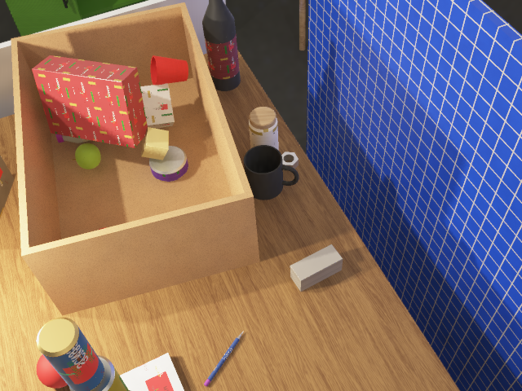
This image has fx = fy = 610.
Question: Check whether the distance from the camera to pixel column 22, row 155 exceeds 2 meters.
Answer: no

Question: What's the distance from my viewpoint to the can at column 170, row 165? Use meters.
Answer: 1.35 meters

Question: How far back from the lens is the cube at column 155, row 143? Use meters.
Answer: 1.31 meters

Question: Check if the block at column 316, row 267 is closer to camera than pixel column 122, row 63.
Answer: yes

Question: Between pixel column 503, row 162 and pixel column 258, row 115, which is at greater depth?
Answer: pixel column 258, row 115

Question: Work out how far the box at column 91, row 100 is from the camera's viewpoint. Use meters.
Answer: 1.26 meters

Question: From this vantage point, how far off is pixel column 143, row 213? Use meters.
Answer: 1.32 meters

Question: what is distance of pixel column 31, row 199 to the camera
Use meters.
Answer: 1.11 meters

